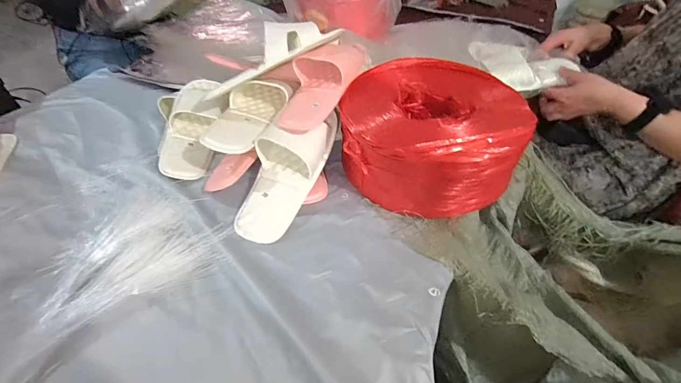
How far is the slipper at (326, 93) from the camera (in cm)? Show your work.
Opposite edges: (355, 44), (283, 130)
Real span parallel to the image plane ≈ 18.8 cm
Apparent span = sqrt((355 - 283)^2 + (130 - 44)^2) = 112 px
Focal length ≈ 340 px
Depth = focal length * real span / apparent span = 340 * 18.8 / 112 = 57.1 cm
